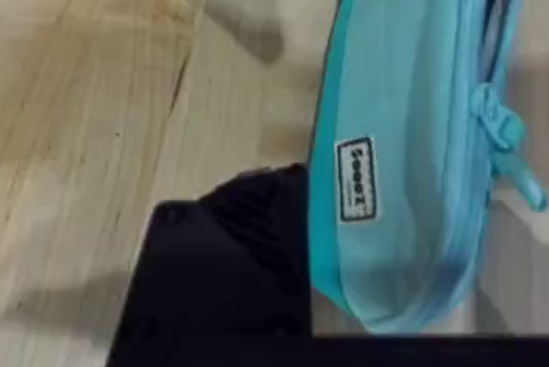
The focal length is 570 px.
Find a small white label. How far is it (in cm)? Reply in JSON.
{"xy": [353, 177], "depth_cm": 22.3}
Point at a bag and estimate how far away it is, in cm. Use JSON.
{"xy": [431, 85], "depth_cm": 20.1}
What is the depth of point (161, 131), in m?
0.271
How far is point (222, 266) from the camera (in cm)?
13.5
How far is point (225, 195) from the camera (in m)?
0.166
